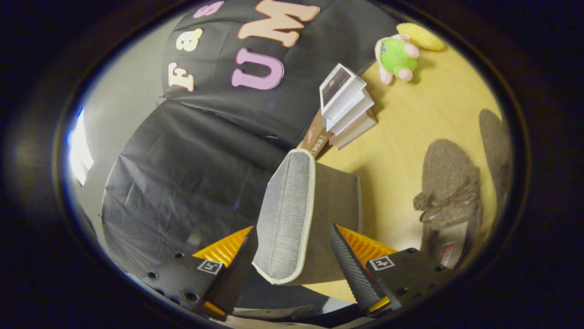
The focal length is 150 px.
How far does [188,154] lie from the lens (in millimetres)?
820

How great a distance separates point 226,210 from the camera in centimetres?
77.1

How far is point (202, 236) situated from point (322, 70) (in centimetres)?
119.8

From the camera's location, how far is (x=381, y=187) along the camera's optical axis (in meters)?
0.256

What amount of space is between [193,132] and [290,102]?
2.483ft

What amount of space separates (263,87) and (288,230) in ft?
3.008

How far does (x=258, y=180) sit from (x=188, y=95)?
1.047 meters

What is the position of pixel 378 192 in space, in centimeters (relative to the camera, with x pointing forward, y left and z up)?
(25.7, -16.1, -4.9)

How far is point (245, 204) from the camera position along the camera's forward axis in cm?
83.4

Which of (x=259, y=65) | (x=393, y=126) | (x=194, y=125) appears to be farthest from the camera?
(x=194, y=125)

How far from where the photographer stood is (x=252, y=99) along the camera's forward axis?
0.878 metres

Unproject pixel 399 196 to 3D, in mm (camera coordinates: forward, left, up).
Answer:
(207, -178, -50)

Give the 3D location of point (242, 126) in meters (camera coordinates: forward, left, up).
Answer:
(1.054, 0.403, 0.387)

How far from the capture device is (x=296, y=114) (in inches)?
36.24

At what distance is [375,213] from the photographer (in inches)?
9.58

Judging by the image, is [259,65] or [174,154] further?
[174,154]

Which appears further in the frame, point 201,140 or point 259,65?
point 201,140

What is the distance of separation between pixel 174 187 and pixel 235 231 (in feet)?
1.590

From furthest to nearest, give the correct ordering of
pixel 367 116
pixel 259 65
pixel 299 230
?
pixel 259 65 → pixel 367 116 → pixel 299 230

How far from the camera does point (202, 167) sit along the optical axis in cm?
82.6

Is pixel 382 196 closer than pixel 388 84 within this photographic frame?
Yes

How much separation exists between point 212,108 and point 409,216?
1.353 m

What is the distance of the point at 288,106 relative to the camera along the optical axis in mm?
880
